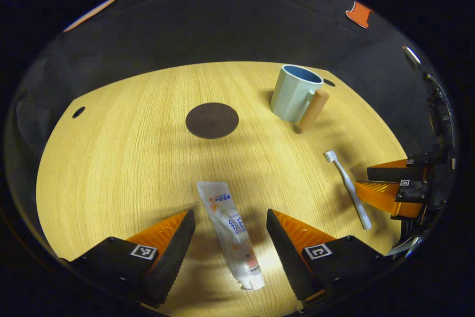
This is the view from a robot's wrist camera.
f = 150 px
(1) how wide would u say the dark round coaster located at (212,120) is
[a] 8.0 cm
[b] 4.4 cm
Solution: a
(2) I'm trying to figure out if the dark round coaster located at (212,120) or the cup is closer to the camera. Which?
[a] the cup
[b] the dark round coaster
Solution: a
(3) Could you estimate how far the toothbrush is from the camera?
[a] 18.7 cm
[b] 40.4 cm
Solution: a
